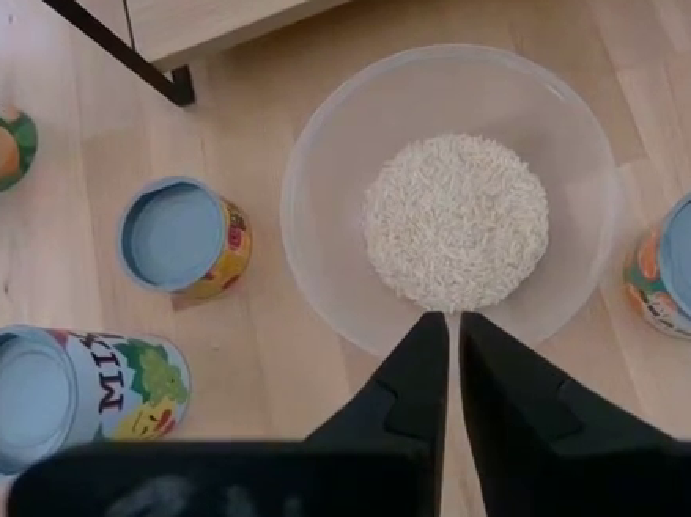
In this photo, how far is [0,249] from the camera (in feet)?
1.179

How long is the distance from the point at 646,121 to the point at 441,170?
115 millimetres

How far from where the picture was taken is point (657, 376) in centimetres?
23.6

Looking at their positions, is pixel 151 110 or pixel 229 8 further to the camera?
pixel 151 110

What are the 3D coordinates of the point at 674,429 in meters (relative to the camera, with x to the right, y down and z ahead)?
(0.158, 0.083, 0.229)

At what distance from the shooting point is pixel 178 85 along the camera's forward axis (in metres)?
0.331

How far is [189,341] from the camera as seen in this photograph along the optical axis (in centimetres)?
30.9

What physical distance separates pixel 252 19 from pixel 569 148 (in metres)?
0.182

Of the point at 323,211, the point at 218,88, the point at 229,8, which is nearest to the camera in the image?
the point at 323,211

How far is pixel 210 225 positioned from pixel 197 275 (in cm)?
2.8

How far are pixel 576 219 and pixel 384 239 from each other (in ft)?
0.322

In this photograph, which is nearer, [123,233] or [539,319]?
[539,319]

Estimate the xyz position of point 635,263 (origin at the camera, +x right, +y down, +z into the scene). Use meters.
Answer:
(0.138, 0.002, 0.229)

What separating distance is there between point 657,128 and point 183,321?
0.944 feet

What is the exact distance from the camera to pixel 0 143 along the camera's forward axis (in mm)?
345

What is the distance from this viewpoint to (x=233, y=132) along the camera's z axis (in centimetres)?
32.9

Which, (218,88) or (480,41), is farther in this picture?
(218,88)

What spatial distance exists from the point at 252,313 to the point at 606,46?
0.829ft

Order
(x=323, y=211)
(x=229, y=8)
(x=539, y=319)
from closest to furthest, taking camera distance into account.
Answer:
(x=539, y=319)
(x=323, y=211)
(x=229, y=8)

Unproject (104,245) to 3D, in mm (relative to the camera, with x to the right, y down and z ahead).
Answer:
(-148, -8, 338)

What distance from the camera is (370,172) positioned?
284 mm

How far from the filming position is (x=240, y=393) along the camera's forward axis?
0.965 feet

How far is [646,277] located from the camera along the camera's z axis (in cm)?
21.3
